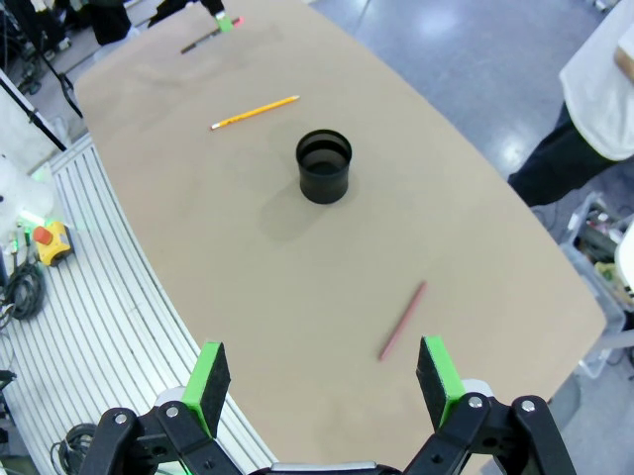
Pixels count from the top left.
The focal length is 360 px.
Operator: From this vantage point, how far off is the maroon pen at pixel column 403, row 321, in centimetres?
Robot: 53
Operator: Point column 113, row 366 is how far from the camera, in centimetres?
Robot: 65
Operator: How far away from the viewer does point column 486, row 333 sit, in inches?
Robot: 21
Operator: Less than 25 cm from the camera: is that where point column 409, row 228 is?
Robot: No.
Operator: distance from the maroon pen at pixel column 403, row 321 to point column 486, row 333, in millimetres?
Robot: 144
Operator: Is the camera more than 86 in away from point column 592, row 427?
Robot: No.
